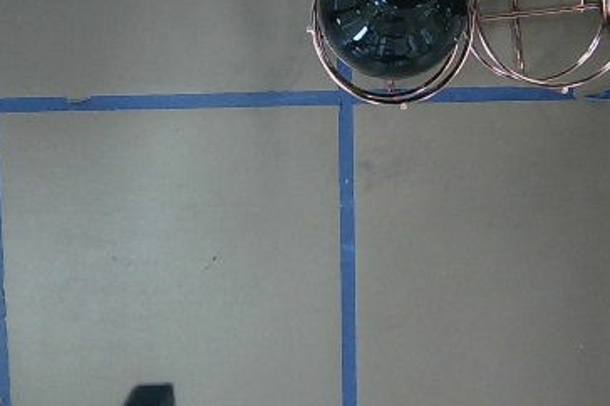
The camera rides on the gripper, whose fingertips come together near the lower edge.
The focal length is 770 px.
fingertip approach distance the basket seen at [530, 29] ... 369 millimeters
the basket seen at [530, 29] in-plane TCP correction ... right by 109 millimeters; up by 79 millimeters
